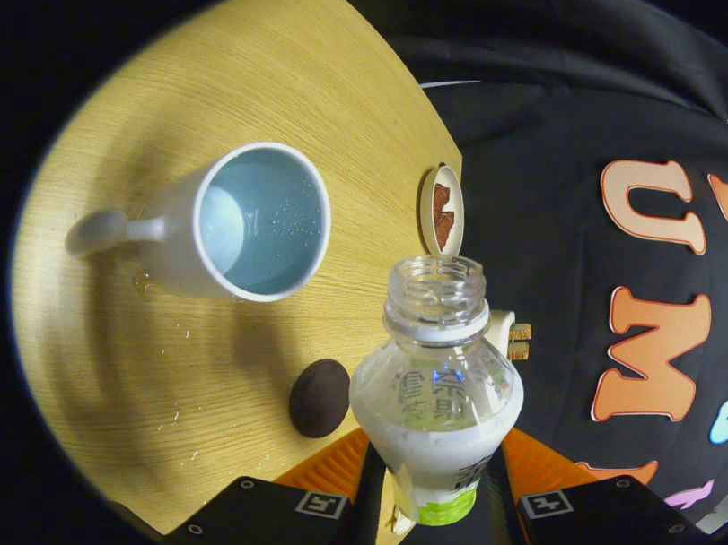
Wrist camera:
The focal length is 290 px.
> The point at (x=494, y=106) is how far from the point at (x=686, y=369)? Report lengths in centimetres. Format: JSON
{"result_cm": 99.8}
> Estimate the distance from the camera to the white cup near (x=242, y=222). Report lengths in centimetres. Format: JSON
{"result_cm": 20.7}
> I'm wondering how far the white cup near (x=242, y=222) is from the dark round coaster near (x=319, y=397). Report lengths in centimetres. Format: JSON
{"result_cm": 21.9}
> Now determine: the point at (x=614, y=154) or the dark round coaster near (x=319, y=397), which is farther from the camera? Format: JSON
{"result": "point at (x=614, y=154)"}
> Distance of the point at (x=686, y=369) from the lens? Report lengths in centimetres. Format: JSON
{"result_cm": 31.0}
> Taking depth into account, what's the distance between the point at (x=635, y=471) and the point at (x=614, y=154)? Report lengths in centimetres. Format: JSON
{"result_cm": 97.6}
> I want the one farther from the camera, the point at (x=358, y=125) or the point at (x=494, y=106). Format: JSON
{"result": "point at (x=494, y=106)"}
